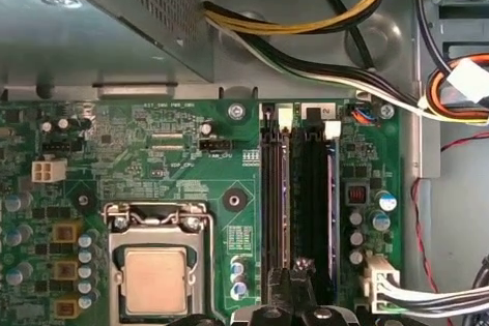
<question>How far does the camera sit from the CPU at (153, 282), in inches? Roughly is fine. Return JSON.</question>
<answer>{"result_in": 8}</answer>
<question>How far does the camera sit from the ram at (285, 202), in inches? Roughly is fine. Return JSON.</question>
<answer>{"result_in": 7}</answer>
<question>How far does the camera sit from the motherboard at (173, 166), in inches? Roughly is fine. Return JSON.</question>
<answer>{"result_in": 8}</answer>
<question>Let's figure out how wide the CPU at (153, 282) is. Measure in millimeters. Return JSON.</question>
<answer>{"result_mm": 30}</answer>
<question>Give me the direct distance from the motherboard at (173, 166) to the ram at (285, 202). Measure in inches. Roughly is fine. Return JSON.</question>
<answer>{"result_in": 2}</answer>
